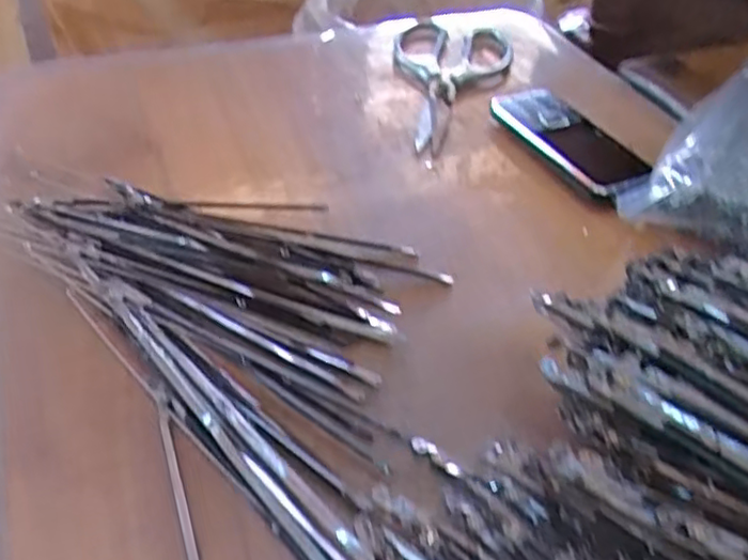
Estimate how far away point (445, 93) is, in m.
0.532
